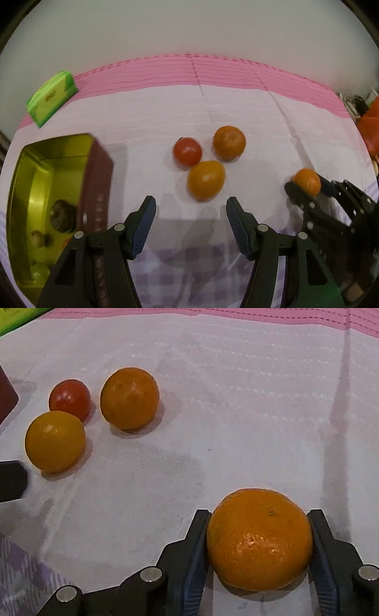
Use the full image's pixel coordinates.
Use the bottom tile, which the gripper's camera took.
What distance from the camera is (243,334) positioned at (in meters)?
0.221

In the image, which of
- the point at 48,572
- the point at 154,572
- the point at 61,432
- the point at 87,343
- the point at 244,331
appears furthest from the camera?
the point at 87,343

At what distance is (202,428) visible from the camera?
16.6 centimetres

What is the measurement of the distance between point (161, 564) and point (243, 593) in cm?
4.1

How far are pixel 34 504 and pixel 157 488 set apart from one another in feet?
0.265

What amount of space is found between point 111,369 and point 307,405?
0.155m

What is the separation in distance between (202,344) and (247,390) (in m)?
0.070

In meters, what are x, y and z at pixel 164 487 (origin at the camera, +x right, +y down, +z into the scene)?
(-0.012, 0.013, 0.147)

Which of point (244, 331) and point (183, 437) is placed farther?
point (244, 331)

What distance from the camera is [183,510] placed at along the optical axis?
0.450ft

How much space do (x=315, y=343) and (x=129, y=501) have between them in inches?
6.96

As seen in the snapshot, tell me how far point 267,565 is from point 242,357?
159 millimetres

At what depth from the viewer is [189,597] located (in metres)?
0.076

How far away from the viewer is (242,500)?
103mm

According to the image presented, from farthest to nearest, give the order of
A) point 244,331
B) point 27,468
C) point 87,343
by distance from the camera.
1. point 87,343
2. point 244,331
3. point 27,468

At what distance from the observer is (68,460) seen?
0.520ft

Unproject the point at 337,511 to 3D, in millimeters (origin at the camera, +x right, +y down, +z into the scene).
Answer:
(66, 24, 118)

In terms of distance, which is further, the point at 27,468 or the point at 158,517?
the point at 27,468

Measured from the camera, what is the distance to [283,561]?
0.087 m

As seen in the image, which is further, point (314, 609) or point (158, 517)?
point (158, 517)

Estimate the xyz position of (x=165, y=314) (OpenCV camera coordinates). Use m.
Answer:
(-0.030, -0.147, 0.271)

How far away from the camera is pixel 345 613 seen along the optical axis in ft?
0.196

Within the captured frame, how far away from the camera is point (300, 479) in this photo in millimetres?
133
